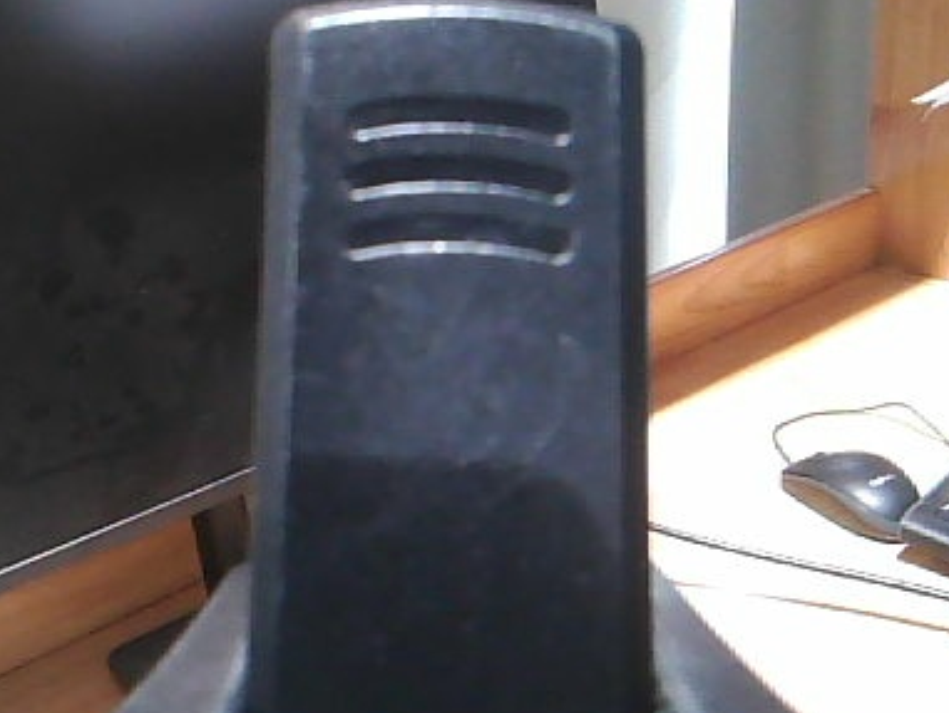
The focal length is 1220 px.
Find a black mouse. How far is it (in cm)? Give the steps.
Position in the image: (855, 490)
Opposite edges: (797, 459), (902, 511)
Span in the image = sqrt((902 - 797)**2 + (511 - 459)**2) = 117 px
Physical span ~ 8.6 cm
Depth = focal length * physical span / span in the image = 1220 * 8.6 / 117 = 89.7 cm
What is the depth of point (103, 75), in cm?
58.1
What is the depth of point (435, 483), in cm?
8.8
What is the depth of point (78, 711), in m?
0.76
